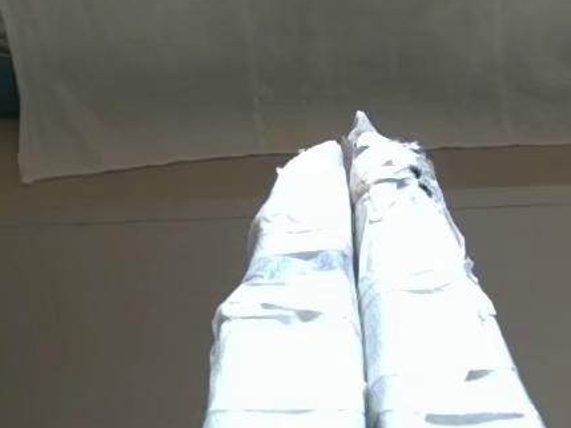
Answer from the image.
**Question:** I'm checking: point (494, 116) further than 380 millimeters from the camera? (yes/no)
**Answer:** Yes

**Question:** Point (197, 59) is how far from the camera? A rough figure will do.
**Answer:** Looking through the camera, point (197, 59) is about 505 millimeters away.

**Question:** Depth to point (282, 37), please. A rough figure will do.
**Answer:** Relative to the camera, point (282, 37) sits at a depth of 507 millimeters.

